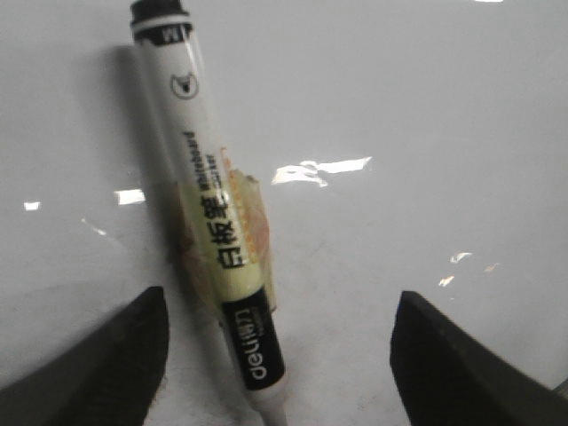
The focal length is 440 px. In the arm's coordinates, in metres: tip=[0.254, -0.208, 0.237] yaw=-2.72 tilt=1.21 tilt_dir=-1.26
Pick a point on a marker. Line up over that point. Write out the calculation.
Marker: at (213, 221)
Going straight down, the gripper lands at: (274, 332)
Error right in the image ≈ -0.025 m
Error up in the image ≈ 0.012 m
Image right, in the arm's axes = (cos(yaw), sin(yaw)) = (cos(-2.72), sin(-2.72)) = (-0.912, -0.409)
Image up, in the arm's axes = (-sin(yaw), cos(yaw)) = (0.409, -0.912)
Move = error right × image right + error up × image up = -0.025 × (-0.912, -0.409) + 0.012 × (0.409, -0.912) = (0.028, -0.001) m
New position = tip + move = (0.254, -0.208) + (0.028, -0.001) = (0.282, -0.209) m
Length of the move = √(0.028² + (-0.001)²) = 0.028 m
Lined up before moving (within 0.02 m)? 0.028 ≥ 0.02, so no
